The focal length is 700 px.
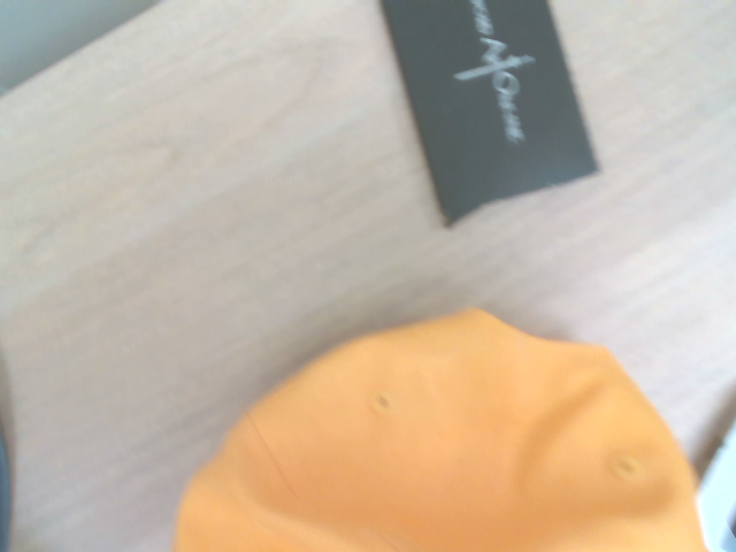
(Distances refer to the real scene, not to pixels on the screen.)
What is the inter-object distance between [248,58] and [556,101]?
0.116 metres

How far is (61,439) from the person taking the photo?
26.5 centimetres

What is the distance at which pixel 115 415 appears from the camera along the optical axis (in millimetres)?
264

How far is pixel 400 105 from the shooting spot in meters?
0.265

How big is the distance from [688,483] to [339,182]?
0.154 meters

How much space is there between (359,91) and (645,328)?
0.139 meters

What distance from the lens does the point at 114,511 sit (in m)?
0.264

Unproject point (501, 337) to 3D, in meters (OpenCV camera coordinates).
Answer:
(0.042, 0.022, 0.220)

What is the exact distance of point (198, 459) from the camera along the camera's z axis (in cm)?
26.4

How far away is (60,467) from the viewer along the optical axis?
26.5cm

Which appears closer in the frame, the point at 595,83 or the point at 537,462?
the point at 537,462

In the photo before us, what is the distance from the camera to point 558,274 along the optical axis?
26.3cm

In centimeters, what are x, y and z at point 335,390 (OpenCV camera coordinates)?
(-1.1, 3.7, 21.5)

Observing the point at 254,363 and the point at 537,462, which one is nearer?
the point at 537,462

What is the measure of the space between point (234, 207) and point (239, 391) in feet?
0.229

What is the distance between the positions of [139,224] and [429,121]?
116 millimetres

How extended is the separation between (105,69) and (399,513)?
19.4 centimetres

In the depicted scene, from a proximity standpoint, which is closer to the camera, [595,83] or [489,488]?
[489,488]

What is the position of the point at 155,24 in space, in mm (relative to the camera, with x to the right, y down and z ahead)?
(-81, -93, 267)

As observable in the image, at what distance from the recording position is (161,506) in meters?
0.263

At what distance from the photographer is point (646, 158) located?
264 millimetres
